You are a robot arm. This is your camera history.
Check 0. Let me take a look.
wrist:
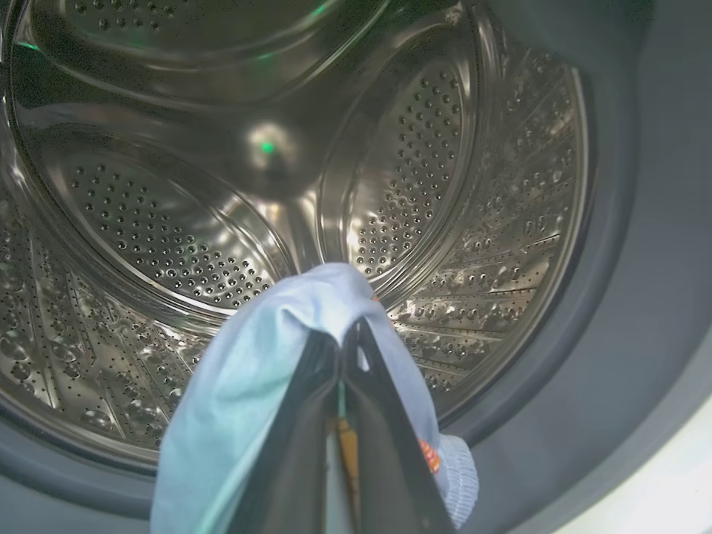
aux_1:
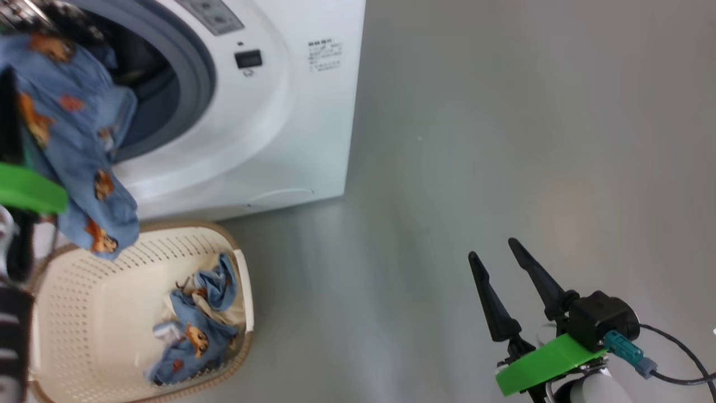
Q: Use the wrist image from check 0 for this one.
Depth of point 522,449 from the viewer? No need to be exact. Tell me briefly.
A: 7 inches, roughly.
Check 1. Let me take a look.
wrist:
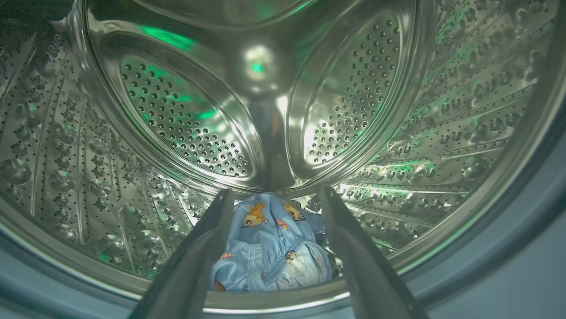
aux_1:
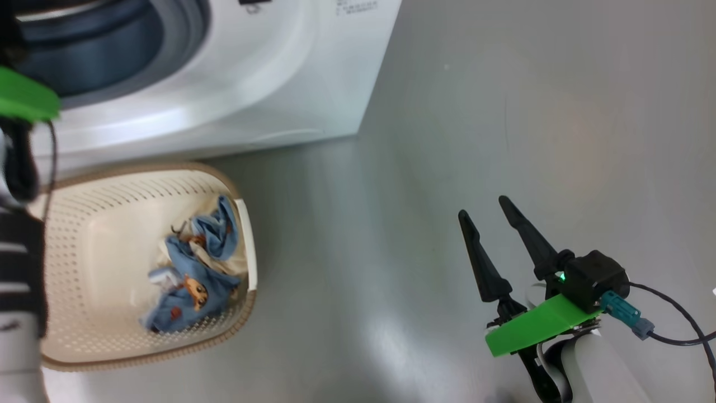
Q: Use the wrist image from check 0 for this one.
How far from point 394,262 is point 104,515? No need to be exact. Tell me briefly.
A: Looks like 13 inches.
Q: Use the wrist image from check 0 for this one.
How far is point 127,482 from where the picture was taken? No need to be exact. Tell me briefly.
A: I'd estimate 8 inches.
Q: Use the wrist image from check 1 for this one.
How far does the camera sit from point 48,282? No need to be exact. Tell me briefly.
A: 5 inches from the camera.
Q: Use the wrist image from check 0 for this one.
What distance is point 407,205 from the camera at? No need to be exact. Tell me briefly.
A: It's roughly 16 inches from the lens.
